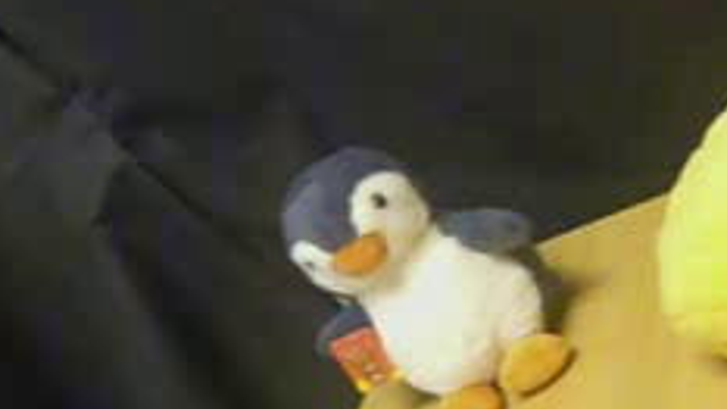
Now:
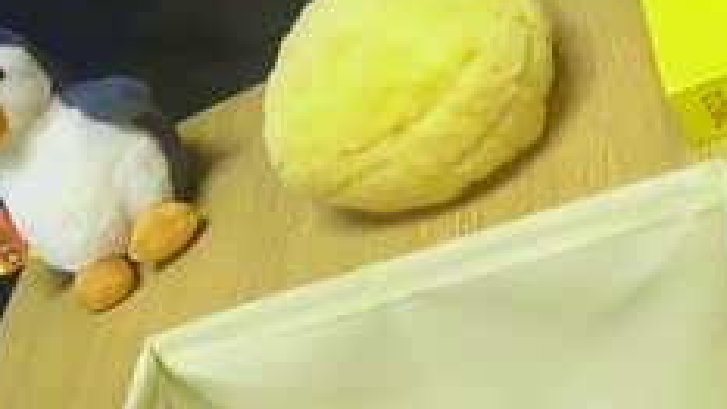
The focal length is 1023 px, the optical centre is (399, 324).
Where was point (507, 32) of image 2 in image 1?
out of view
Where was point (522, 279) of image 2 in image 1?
out of view
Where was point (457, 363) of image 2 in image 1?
out of view
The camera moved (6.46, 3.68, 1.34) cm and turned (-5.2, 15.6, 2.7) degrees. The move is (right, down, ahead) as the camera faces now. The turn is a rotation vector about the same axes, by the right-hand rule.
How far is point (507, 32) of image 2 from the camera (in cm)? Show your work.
Same point in image 1: out of view, so can't triangulate
Depth by eye: about 49.0 cm
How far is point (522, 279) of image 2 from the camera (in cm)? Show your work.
Same point in image 1: out of view, so can't triangulate
Depth by eye: about 26.6 cm
